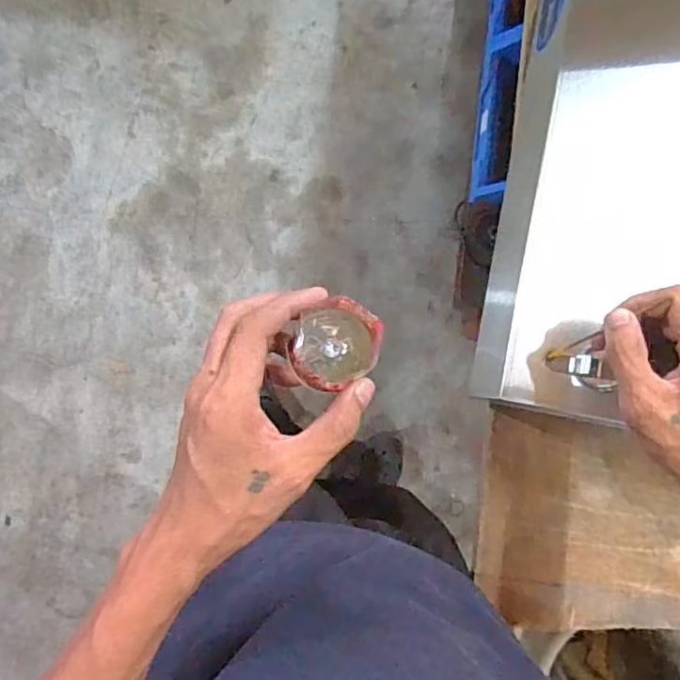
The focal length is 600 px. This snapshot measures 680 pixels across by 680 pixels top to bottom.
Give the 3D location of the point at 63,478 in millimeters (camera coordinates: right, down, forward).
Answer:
(-577, 289, 1239)

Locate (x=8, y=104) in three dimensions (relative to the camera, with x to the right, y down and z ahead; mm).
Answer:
(-711, -505, 1278)

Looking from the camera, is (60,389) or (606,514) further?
(60,389)

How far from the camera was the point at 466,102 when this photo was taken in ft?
4.245

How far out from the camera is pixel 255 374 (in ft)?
1.021

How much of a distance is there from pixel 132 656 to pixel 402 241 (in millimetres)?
1090

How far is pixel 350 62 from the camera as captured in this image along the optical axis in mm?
1318

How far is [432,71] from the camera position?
4.326 feet

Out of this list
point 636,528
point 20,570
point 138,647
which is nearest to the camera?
point 138,647

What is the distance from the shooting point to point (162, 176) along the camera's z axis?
1285 mm

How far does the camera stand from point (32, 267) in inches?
49.75

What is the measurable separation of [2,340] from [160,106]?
0.602m

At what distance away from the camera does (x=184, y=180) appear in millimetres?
1284

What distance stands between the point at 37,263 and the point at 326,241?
0.618 metres

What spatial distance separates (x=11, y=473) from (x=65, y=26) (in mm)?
961

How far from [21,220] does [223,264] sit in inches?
17.26

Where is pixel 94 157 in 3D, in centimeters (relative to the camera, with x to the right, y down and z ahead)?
(-52.7, -39.2, 127.8)

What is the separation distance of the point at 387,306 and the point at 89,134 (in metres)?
0.743

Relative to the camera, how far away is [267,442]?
1.030 feet

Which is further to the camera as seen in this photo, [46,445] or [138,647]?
[46,445]

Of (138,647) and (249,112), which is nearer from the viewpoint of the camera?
(138,647)

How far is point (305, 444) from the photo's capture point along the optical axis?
31.9 centimetres

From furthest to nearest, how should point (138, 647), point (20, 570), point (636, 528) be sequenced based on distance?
point (20, 570) > point (636, 528) > point (138, 647)
